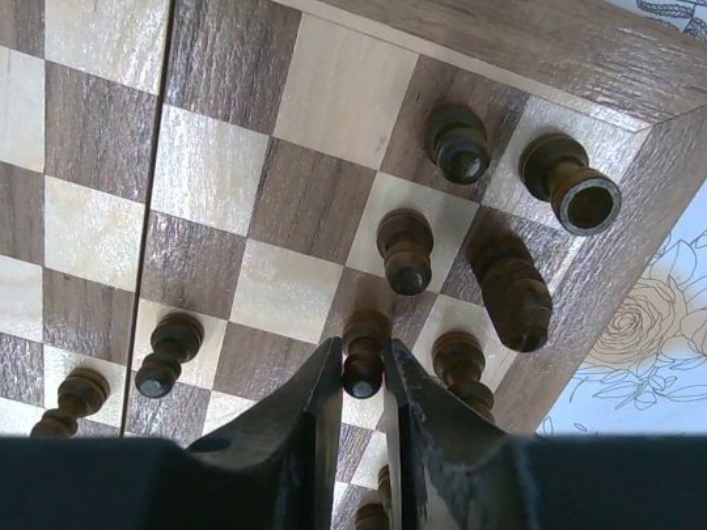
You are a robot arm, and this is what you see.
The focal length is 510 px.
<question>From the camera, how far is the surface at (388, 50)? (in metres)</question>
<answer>0.125 metres</answer>
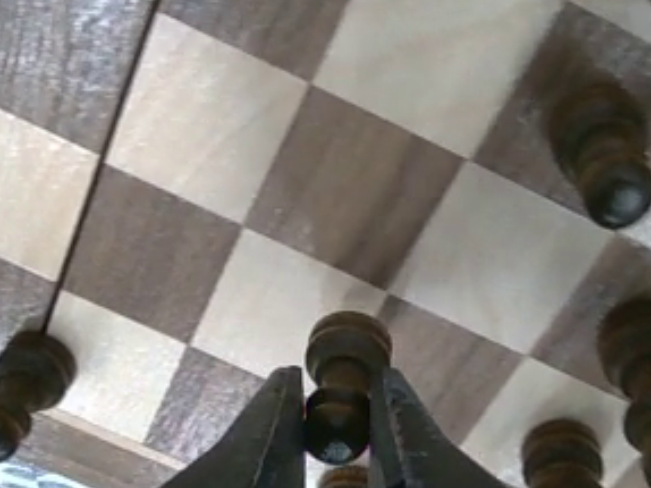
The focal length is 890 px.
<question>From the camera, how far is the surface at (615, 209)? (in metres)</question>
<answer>0.126 metres</answer>
